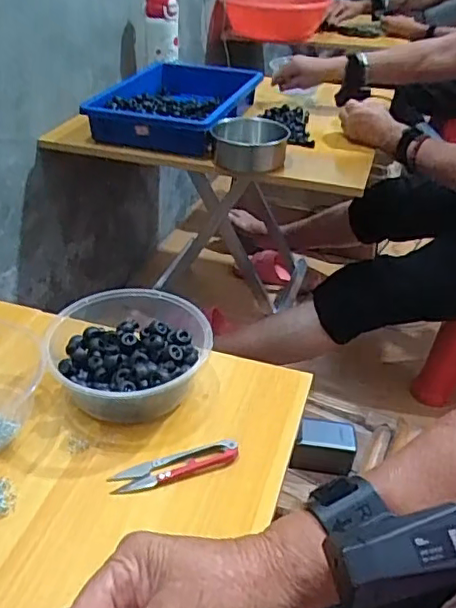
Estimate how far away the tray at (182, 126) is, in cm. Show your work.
Edge pixels: (80, 112), (263, 77)
True size: about 35.1 cm
Size in the image = sqrt((263 - 80)^2 + (112 - 77)^2) = 186 px
Focal length: about 580 px
Distance = focal length * true size / size in the image = 580 * 35.1 / 186 = 109.5 cm
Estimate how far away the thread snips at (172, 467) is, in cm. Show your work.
Edge pixels: (109, 482), (237, 444)
True size: about 10.5 cm
Size in the image = sqrt((237 - 109)^2 + (482 - 444)^2) = 134 px
Distance = focal length * true size / size in the image = 580 * 10.5 / 134 = 45.4 cm
